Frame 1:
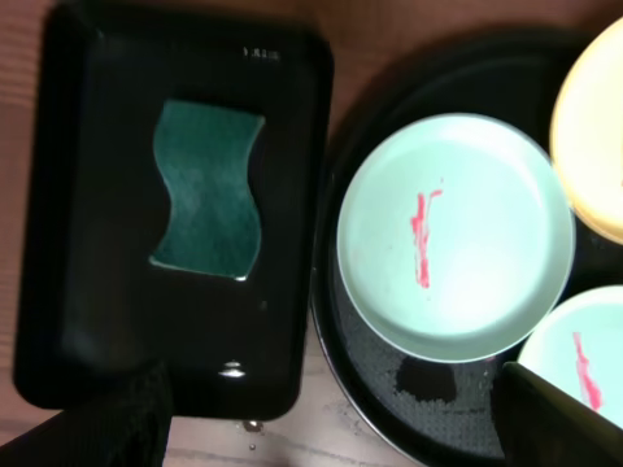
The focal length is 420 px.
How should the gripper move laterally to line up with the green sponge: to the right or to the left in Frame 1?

left

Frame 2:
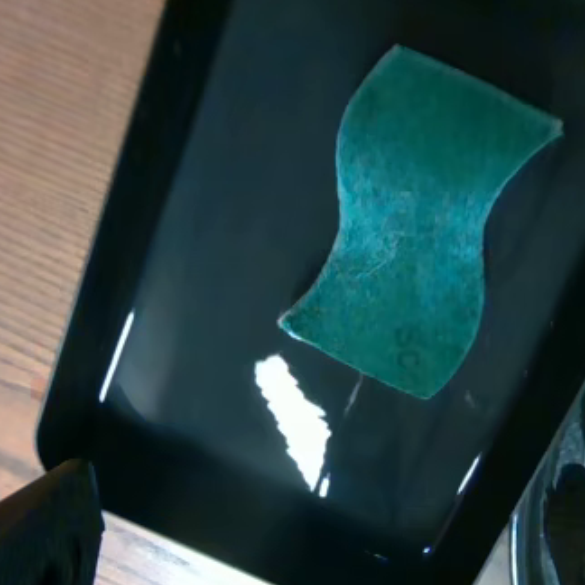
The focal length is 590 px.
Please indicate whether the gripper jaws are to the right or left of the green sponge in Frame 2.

left

